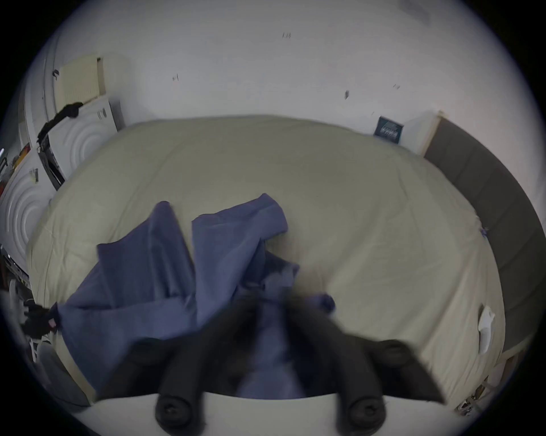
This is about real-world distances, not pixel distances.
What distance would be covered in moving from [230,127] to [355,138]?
1.699 feet

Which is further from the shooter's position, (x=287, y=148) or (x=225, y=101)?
(x=225, y=101)

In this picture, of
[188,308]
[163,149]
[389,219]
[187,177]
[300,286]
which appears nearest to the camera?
[188,308]

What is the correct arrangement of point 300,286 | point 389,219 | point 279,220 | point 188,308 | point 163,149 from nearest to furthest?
1. point 188,308
2. point 300,286
3. point 279,220
4. point 389,219
5. point 163,149

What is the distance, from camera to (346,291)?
0.19m

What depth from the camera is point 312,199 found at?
0.966 ft

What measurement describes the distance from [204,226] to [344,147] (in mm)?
507

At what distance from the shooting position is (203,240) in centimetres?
19.9

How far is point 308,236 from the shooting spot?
24.0cm

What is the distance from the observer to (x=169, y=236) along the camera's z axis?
21.1 centimetres

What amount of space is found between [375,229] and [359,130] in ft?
2.52

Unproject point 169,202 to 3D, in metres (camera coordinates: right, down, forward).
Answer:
(-0.198, -0.031, 0.268)

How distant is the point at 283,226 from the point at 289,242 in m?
0.03

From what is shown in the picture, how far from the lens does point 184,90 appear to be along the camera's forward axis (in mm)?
663

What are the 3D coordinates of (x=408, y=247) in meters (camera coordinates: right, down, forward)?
(0.257, 0.056, 0.233)

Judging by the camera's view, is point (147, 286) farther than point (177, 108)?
No

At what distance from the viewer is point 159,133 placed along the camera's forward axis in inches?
21.58

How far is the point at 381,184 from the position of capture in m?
0.35

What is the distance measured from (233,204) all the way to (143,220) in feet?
0.58

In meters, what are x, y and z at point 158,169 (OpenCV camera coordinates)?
(-0.300, -0.130, 0.344)

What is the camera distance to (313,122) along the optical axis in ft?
2.23

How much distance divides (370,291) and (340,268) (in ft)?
0.19

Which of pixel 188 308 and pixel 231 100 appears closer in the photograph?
pixel 188 308
